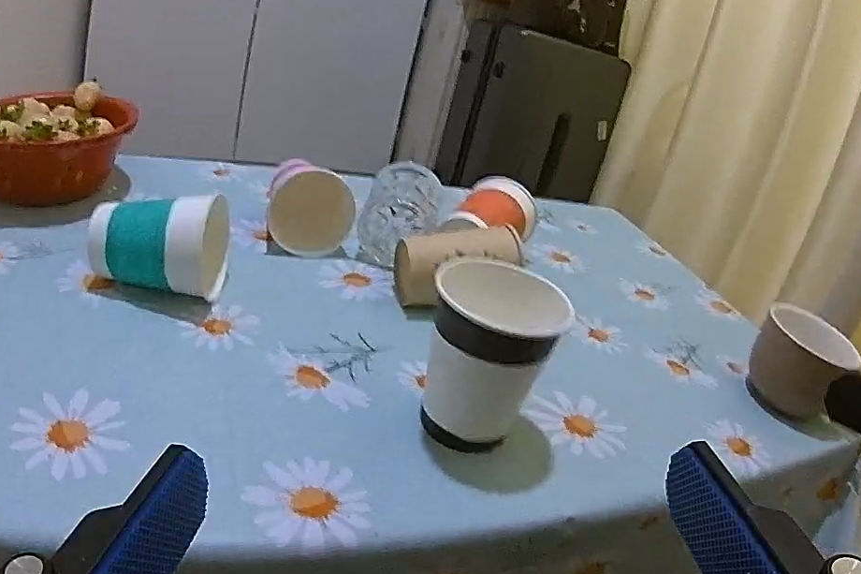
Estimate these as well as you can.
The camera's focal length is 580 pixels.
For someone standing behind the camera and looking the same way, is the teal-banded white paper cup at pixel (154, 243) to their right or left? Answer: left
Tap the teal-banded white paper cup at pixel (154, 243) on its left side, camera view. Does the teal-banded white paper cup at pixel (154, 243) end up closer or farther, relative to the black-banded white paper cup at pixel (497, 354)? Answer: closer
